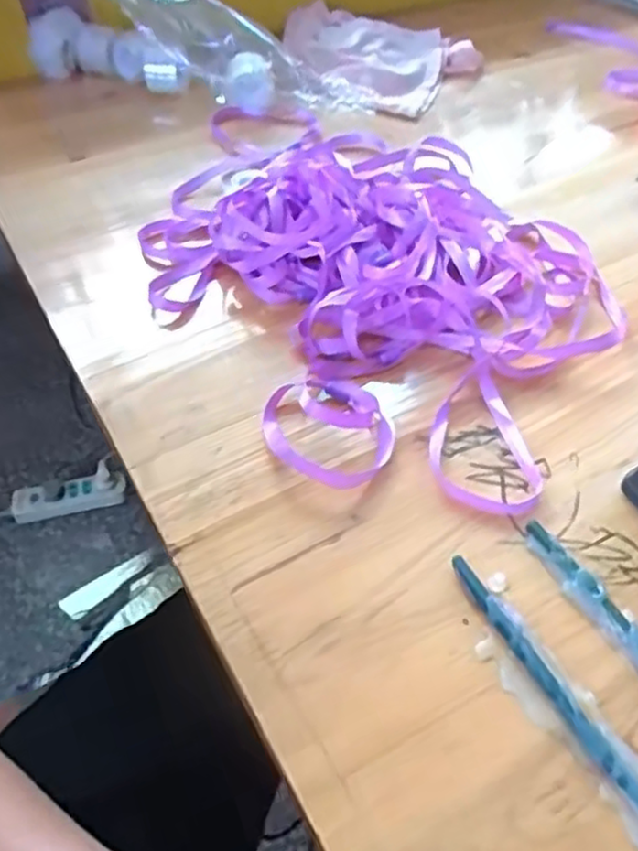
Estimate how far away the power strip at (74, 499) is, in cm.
122.0
